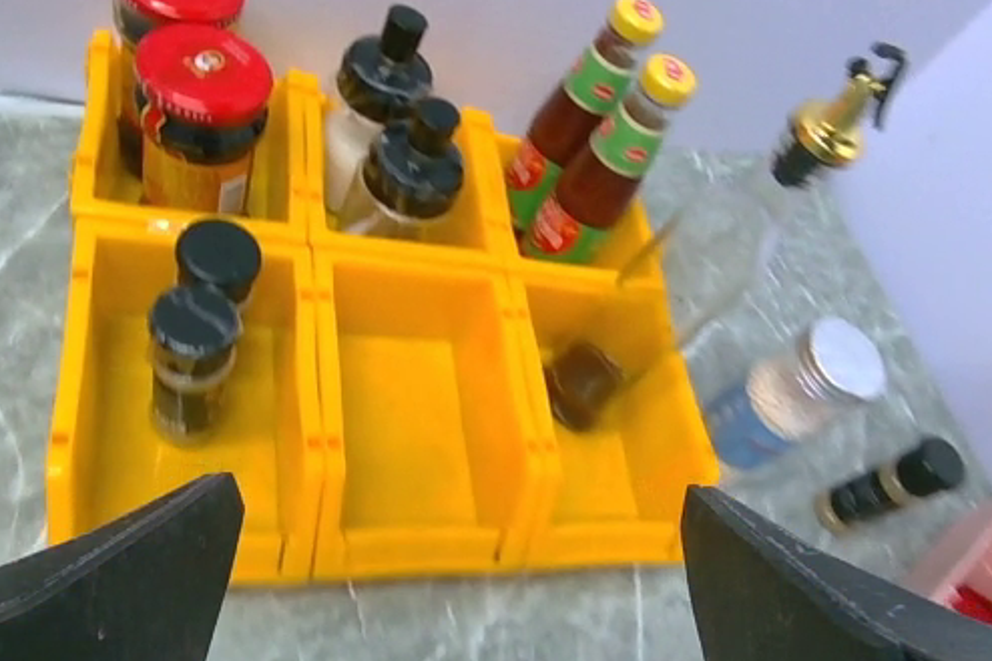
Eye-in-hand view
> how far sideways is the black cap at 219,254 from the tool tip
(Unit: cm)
13.0 left
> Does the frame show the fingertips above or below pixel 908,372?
below
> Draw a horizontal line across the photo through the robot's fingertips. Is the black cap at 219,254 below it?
no
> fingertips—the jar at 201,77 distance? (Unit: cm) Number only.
32.8
